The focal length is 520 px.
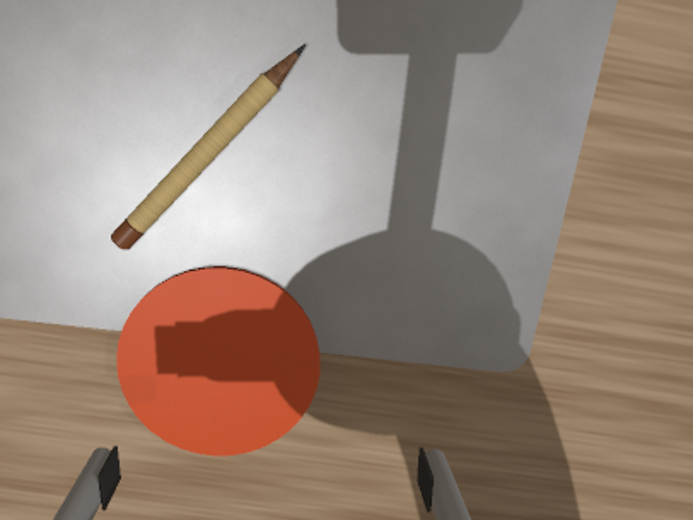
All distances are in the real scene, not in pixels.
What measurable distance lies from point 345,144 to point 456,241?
0.222 feet

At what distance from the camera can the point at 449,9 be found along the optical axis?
8.67 inches

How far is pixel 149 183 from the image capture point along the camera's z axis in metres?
0.221

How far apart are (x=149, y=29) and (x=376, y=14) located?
0.307ft

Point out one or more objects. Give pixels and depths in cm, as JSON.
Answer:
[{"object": "coaster", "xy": [219, 360], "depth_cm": 24.0}, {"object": "pen", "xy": [203, 152], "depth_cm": 21.1}]

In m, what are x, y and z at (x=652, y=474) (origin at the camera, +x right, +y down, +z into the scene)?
(0.157, 0.111, 0.290)

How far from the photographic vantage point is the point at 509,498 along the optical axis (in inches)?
11.15

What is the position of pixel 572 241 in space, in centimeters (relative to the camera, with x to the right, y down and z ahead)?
(10.3, -0.9, 25.3)

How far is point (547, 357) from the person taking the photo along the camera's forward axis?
0.872 feet

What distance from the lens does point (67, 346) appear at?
0.768ft

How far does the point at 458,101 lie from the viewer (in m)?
0.230

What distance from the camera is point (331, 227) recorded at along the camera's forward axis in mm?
236

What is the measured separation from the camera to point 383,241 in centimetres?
24.0
